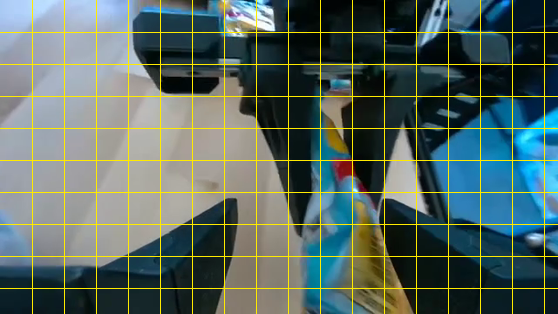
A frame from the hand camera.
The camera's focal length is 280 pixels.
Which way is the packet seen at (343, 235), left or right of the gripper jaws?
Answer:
My answer: right.
